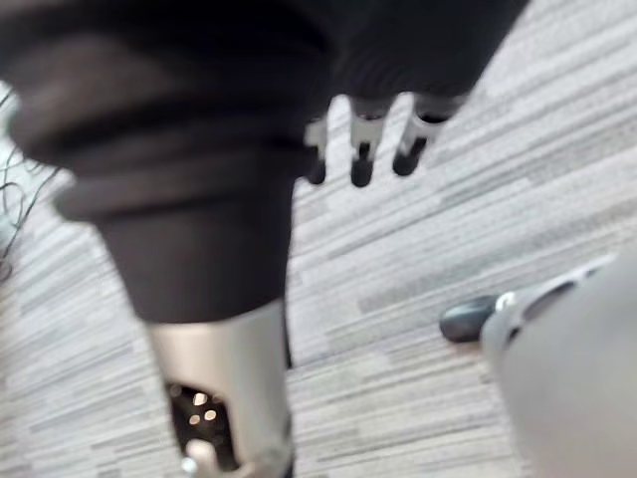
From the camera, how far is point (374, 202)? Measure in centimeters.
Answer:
58.3
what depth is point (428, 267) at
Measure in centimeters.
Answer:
52.9
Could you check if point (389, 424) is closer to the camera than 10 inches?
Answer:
Nope
